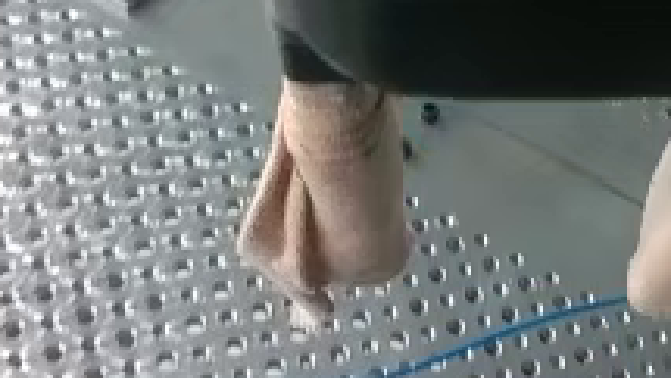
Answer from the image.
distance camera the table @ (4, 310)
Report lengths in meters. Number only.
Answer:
0.418
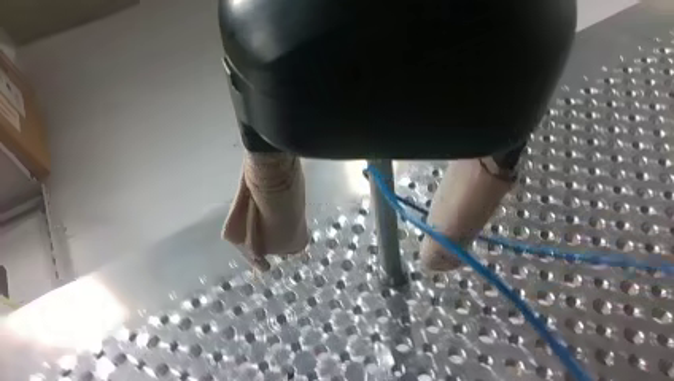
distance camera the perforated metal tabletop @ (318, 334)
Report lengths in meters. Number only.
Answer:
0.267
